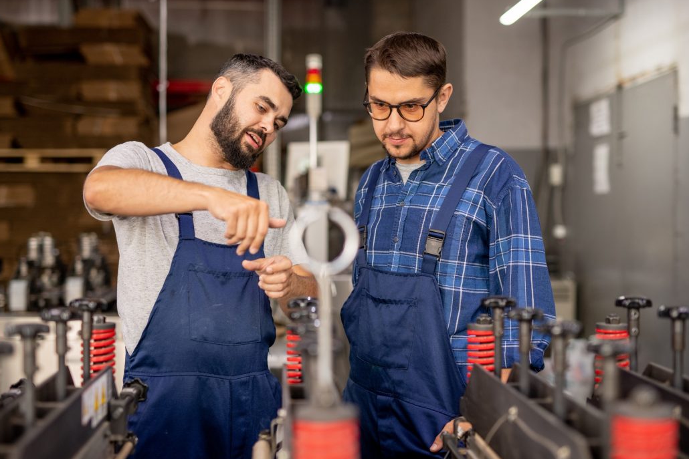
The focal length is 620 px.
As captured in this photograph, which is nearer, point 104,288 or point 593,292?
point 104,288

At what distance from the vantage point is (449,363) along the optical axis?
1.35 m

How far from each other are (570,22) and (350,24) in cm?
204

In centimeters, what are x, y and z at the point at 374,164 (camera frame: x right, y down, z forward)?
(9, -18, 176)

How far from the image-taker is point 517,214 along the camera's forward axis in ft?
4.50

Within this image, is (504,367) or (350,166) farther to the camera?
(350,166)

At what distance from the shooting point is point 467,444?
112 cm

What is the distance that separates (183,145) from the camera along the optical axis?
164 centimetres

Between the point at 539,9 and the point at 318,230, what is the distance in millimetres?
2010

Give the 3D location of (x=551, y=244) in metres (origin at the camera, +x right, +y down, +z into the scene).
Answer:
(1.42, 0.11, 4.27)

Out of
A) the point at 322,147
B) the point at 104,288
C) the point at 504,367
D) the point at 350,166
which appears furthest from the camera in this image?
the point at 350,166

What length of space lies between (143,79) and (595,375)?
392 centimetres

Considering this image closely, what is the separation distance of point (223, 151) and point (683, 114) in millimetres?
2290

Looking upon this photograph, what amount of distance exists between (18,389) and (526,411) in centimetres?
88

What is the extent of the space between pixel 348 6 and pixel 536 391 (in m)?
4.97

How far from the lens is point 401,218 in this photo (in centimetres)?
151

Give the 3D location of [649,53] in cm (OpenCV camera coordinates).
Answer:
(155, -90, 318)

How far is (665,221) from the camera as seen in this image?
3020mm

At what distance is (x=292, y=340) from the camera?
121 centimetres

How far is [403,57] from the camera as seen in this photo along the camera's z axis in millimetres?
1467

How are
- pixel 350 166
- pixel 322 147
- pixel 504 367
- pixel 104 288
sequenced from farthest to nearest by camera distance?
pixel 350 166
pixel 322 147
pixel 104 288
pixel 504 367

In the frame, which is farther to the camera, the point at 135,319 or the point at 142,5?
the point at 142,5

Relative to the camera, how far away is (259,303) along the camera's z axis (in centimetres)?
151
